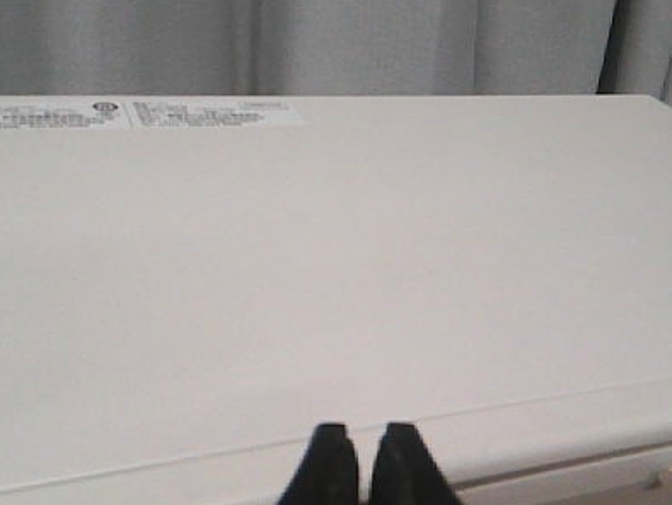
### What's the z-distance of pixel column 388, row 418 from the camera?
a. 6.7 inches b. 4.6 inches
a

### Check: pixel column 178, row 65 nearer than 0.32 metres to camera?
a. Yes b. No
b

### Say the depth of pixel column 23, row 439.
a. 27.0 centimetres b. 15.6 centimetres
b

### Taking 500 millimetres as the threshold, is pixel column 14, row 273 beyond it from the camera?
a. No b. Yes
a

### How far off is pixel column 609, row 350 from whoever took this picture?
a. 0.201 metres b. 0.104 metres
a

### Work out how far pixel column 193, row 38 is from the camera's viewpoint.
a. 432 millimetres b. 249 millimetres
a

